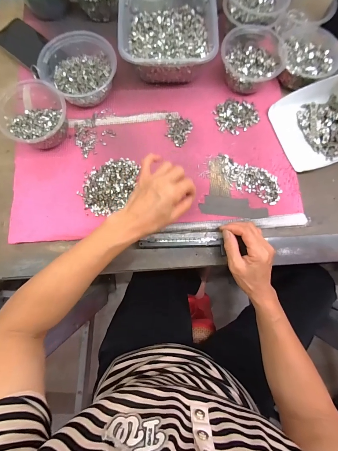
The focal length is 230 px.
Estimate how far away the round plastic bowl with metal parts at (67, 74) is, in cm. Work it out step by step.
Edge pixels: (36, 68), (116, 68)
Physical size ~ 15.2 cm
Size in pixels = 116 - 36 = 80 px
Distance = focal length * physical size / size in pixels = 230 * 15.2 / 80 = 43.7 cm
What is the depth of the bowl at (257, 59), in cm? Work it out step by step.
Edge pixels: (247, 25), (247, 94)
Physical size ~ 13.3 cm
Size in pixels = 94 - 25 = 69 px
Distance = focal length * physical size / size in pixels = 230 * 13.3 / 69 = 44.3 cm
